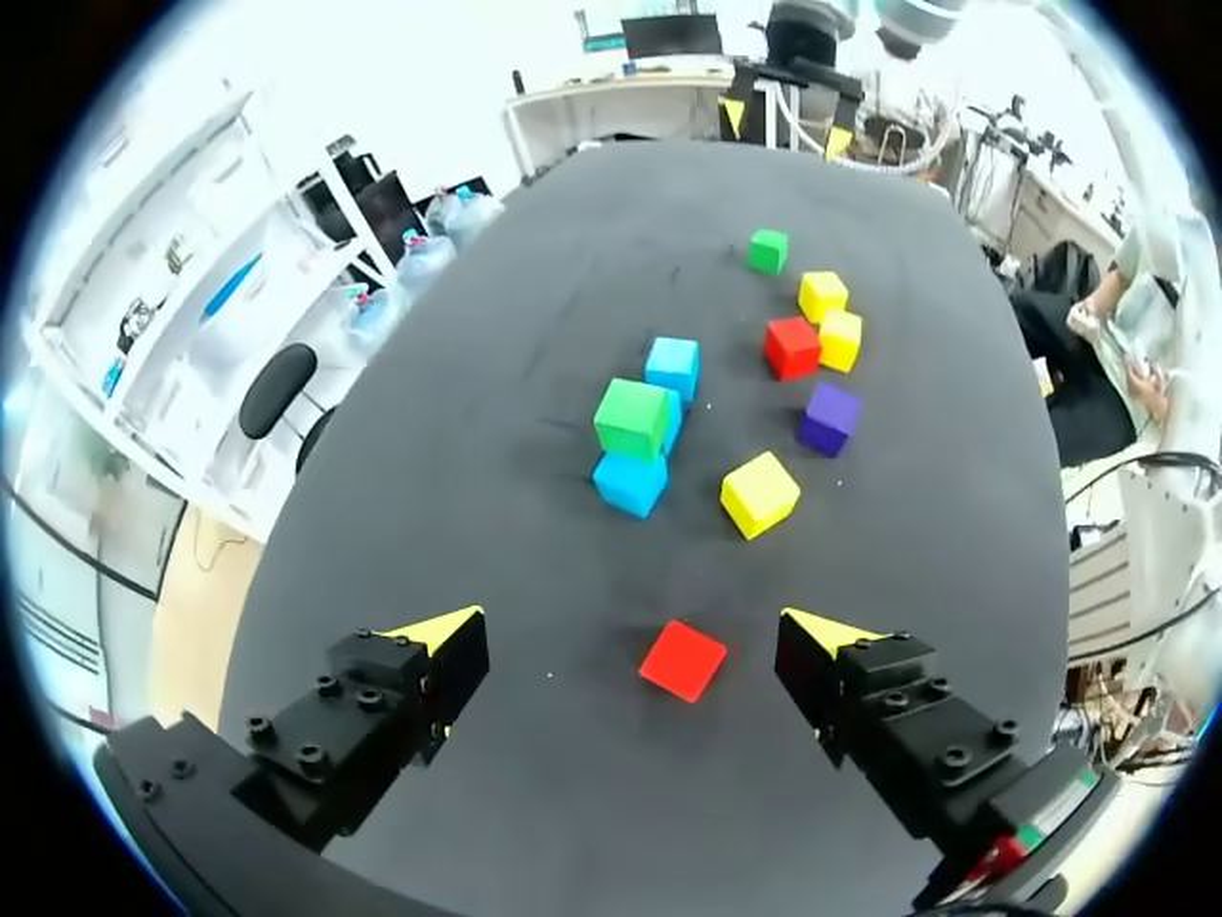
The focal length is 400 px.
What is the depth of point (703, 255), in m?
0.354
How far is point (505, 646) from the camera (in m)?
0.209
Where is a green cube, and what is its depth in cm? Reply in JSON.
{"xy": [634, 411], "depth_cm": 20.0}
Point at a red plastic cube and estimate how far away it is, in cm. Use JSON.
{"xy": [680, 663], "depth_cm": 16.6}
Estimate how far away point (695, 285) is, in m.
0.330
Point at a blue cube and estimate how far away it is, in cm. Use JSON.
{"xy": [673, 367], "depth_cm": 24.7}
